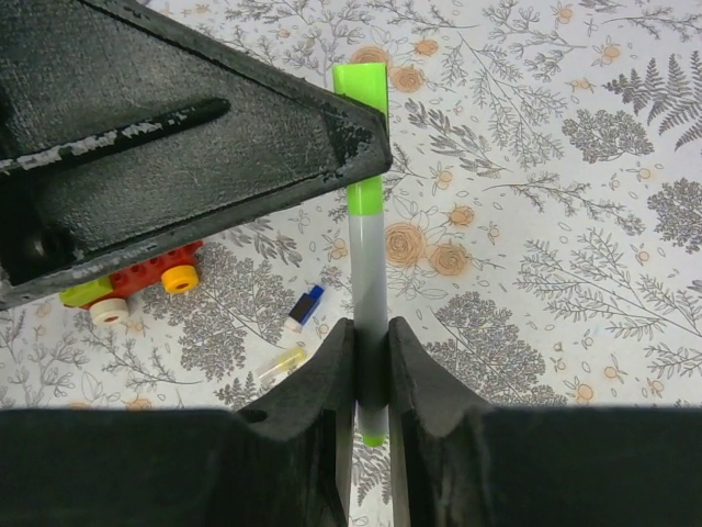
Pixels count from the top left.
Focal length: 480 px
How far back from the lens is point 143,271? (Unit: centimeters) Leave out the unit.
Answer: 38.6
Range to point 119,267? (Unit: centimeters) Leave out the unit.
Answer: 9.9
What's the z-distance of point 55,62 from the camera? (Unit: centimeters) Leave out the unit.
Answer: 9.6
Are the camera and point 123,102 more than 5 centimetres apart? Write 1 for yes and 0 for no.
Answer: 1
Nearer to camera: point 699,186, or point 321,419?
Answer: point 321,419
